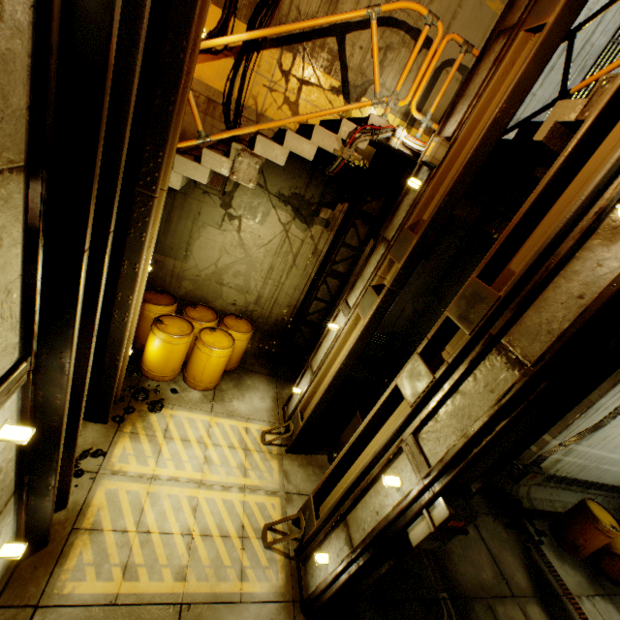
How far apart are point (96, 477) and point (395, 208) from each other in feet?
20.3

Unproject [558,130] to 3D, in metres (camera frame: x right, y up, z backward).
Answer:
(3.13, 2.26, -3.91)

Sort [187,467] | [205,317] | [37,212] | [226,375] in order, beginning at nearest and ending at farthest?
[37,212], [187,467], [205,317], [226,375]

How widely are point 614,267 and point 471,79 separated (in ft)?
12.1

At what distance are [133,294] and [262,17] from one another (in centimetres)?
522

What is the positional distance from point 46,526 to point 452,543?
679 centimetres

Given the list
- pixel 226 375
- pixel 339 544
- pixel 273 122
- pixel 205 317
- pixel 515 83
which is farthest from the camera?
pixel 226 375

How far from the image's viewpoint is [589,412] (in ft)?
22.6

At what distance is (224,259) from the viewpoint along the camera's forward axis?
7.45m

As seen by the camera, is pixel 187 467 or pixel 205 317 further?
pixel 205 317

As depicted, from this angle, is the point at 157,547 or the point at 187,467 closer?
the point at 157,547

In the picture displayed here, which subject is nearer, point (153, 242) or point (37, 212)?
point (37, 212)

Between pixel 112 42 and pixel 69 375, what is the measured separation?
2.35 metres

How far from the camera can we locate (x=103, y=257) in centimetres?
253

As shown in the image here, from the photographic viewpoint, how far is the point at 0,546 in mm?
2953

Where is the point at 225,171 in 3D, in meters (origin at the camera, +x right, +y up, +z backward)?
(-1.29, 2.10, -4.72)

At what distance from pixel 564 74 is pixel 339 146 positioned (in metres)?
2.99

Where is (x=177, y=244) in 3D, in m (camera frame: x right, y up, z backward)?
(-3.03, 1.50, -7.11)

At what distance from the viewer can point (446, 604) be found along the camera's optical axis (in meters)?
5.15

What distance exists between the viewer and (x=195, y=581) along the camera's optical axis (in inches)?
159

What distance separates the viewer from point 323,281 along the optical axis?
7.50m

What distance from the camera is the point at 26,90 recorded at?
146cm

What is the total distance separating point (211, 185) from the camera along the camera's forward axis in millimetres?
6398
